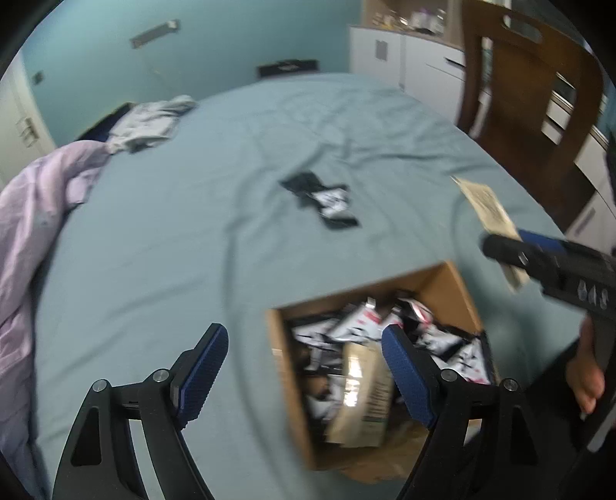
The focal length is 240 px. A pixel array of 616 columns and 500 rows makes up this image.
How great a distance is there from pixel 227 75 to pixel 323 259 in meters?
1.66

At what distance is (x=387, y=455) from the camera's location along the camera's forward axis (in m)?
0.12

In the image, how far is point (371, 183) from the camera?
355mm

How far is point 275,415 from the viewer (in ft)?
0.65

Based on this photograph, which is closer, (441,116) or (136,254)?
(136,254)

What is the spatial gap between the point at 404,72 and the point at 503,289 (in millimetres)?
1433

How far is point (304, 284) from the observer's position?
274 mm

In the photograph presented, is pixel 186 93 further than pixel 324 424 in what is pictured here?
Yes

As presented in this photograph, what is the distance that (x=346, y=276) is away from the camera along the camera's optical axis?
0.912 feet

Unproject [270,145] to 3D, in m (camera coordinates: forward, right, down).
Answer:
(0.429, -0.071, -0.233)

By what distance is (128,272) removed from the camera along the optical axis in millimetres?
290

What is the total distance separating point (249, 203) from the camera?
0.34 meters

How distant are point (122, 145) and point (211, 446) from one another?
84.0cm

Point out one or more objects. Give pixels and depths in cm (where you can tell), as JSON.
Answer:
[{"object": "tan sachet", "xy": [366, 392], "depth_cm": 14.1}, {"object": "open cardboard box", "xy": [442, 280], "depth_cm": 20.7}, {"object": "teal sheet", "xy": [153, 230], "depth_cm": 33.0}, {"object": "wooden chair", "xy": [531, 89]}]

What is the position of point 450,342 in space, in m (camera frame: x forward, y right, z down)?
(0.179, 0.131, 0.072)

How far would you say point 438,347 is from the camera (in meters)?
0.18

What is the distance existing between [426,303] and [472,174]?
0.33 metres

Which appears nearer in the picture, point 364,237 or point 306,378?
point 306,378
